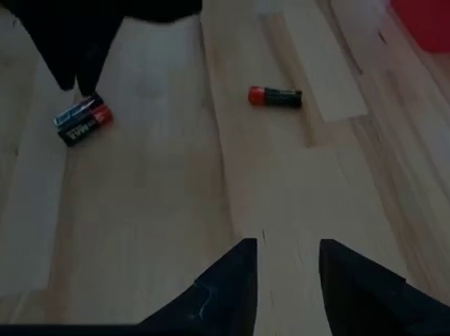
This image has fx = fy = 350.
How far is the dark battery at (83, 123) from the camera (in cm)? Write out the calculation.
True span ≈ 4.9 cm
Opposite edges: (62, 138), (109, 107)
Span in the image = √((109 − 62)² + (138 − 107)²) = 56 px
Distance from the camera = focal length × true span ÷ span in the image = 350 × 4.9 ÷ 56 = 30.6 cm
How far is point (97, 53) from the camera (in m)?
0.261
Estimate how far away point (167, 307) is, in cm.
6.3
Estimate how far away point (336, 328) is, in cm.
8.9
